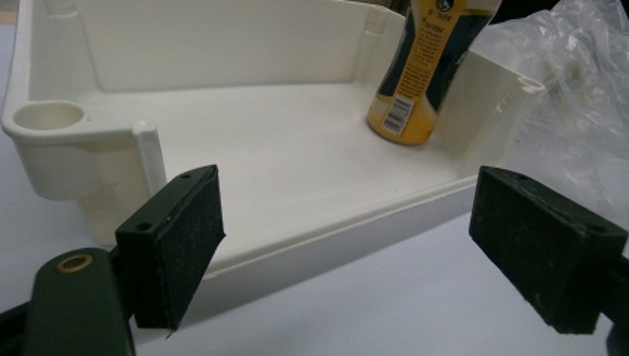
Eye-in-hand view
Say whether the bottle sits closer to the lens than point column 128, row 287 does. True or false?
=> false
